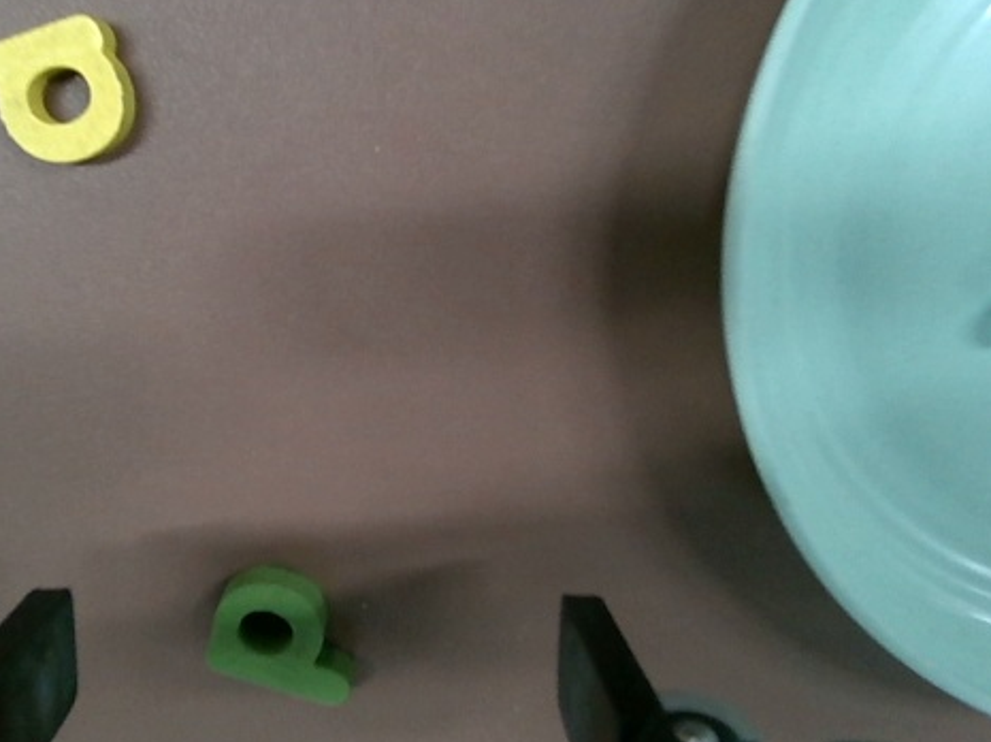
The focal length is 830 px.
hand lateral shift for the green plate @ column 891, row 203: 10.8 centimeters right
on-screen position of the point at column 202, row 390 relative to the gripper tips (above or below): above
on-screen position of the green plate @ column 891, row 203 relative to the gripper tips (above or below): above
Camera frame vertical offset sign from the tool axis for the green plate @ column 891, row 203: up
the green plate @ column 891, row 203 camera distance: 15.4 centimeters
